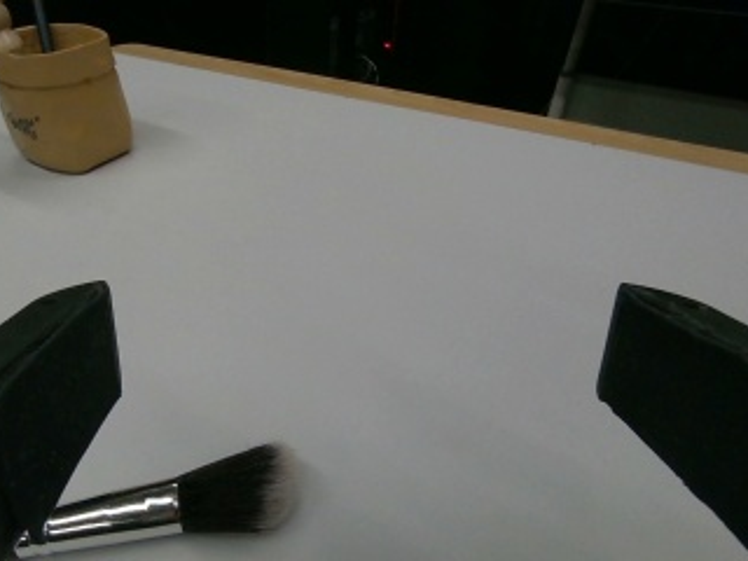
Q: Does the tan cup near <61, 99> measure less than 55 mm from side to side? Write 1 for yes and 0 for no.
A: 0
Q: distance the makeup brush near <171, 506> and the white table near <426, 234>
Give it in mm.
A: 186 mm
